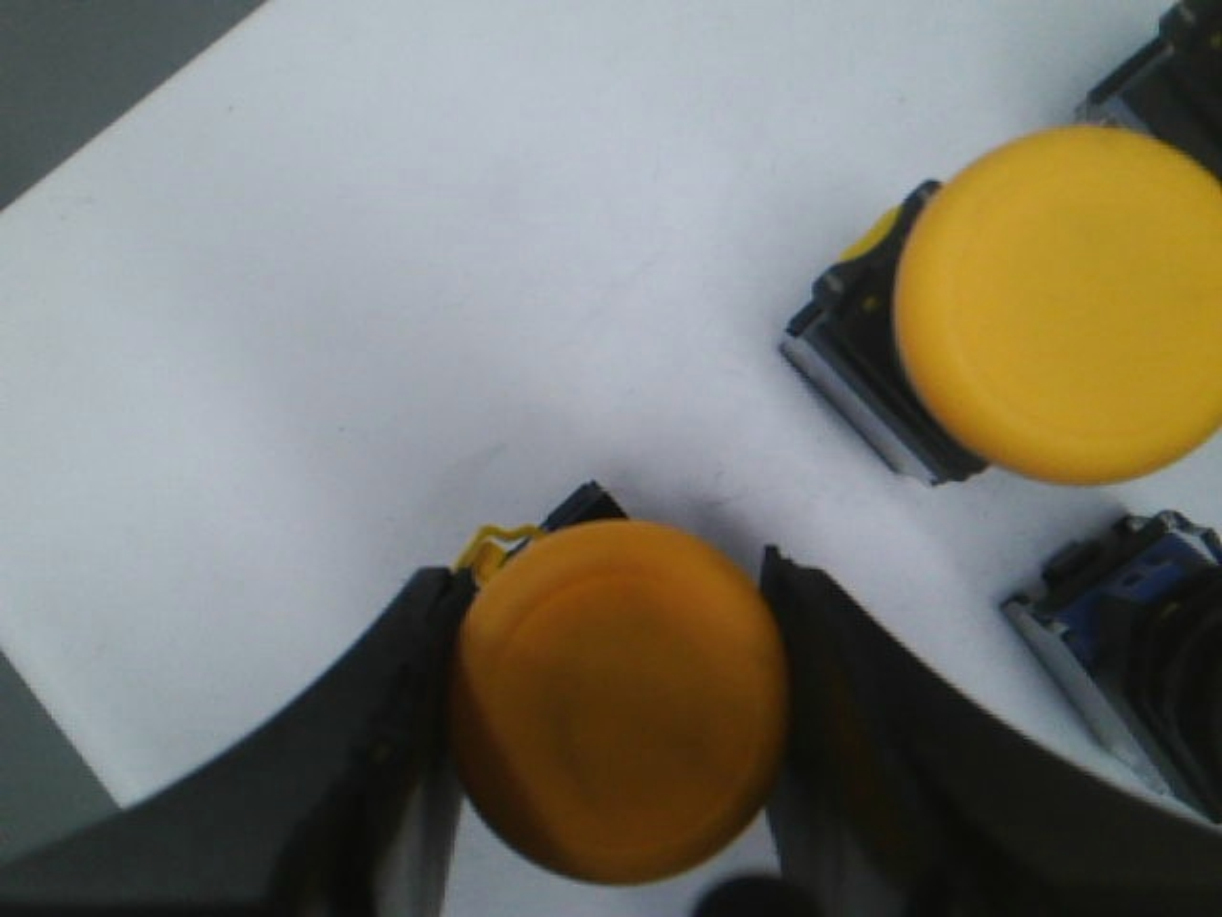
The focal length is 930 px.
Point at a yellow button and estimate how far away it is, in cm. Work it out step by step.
Position in the image: (1058, 285)
Edges: (1058, 128), (1058, 480)
Span in pixels = 480 - 128 = 352 px
Actual span ~ 3.7 cm
Depth = focal length * actual span / span in pixels = 930 * 3.7 / 352 = 9.8 cm
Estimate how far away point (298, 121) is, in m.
0.177
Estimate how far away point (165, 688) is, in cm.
17.5
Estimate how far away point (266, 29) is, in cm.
17.8
